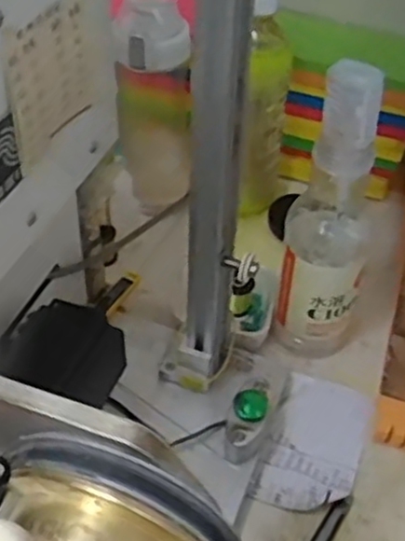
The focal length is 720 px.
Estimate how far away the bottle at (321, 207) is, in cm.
51.3
